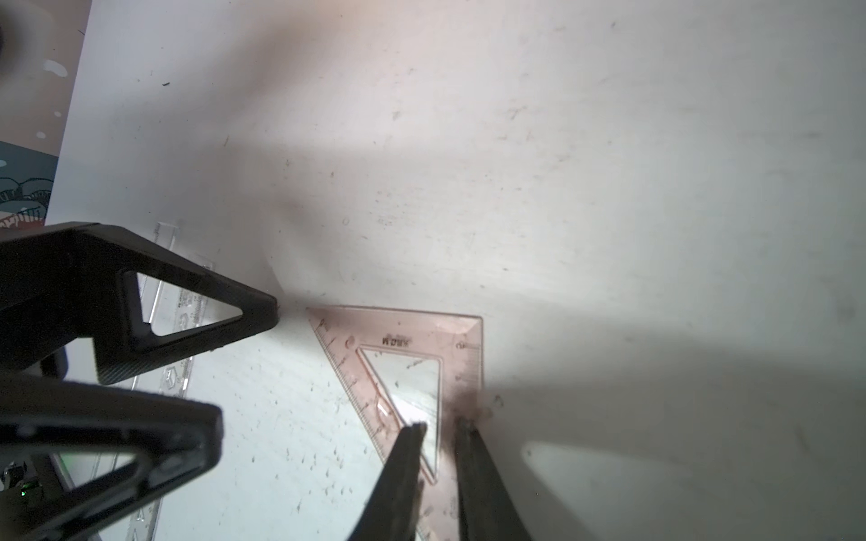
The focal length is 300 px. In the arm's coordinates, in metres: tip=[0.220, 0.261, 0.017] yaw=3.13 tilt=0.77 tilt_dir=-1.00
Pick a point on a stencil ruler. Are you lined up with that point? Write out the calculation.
Stencil ruler: at (386, 348)
Spot straight below the gripper: (449, 430)
Offset right in the image ≈ -0.025 m
Offset up in the image ≈ 0.025 m
Image right, in the arm's axes = (cos(yaw), sin(yaw)) = (cos(3.13), sin(3.13)) = (-1.000, 0.012)
Image up, in the arm's axes = (-sin(yaw), cos(yaw)) = (-0.012, -1.000)
Move = offset right × image right + offset up × image up = -0.025 × (-1.000, 0.012) + 0.025 × (-0.012, -1.000) = (0.025, -0.025) m
New position = tip + move = (0.220, 0.261) + (0.025, -0.025) = (0.245, 0.236) m
Distance to move = √(0.025² + (-0.025)²) = 0.035 m
Lined up (within 0.02 m)? 0.035 ≥ 0.02, so no
